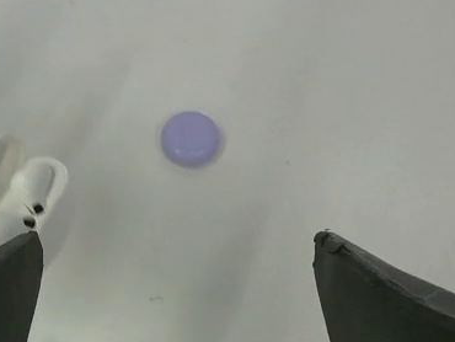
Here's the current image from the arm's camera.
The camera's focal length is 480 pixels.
In this photo, which way must the lilac puck at (189, 133) travel vertically to reach the white charging case at (1, 197): up or down? down
To line up with the white charging case at (1, 197), should the gripper slide right or left? left
Given that the white charging case at (1, 197) won't move, must the lilac puck at (189, 133) go left or right to reach it? left
Seen from the camera, does the lilac puck at (189, 133) have to move closer or farther to get over to the white charging case at (1, 197)? closer
